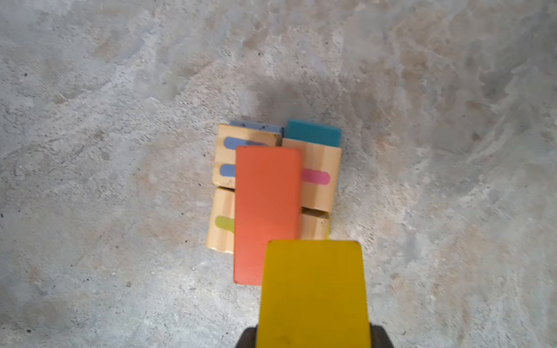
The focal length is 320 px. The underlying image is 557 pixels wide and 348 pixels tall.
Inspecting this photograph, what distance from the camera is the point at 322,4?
0.623 feet

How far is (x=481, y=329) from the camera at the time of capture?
0.627ft

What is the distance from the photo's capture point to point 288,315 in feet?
0.285

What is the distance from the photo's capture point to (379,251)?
0.198 meters

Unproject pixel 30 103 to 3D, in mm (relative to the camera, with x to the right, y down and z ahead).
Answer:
(-162, -45, 232)

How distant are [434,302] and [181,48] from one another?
0.718ft

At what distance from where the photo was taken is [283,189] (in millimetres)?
146

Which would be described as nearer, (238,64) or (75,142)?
(238,64)

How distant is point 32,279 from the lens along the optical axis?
245mm

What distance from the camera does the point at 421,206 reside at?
0.626ft

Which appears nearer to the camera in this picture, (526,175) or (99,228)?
(526,175)

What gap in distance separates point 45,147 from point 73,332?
120mm

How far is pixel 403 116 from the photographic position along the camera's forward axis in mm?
187

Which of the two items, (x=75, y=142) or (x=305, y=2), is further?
(x=75, y=142)

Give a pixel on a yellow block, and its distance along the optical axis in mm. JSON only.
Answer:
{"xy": [314, 301], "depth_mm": 88}

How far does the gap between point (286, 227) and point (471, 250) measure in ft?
0.408

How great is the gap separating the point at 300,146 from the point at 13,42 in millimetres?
208

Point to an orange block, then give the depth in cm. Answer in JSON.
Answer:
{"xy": [267, 211], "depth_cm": 14.8}

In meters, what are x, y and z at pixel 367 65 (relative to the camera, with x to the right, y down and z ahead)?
(0.055, -0.062, 0.188)
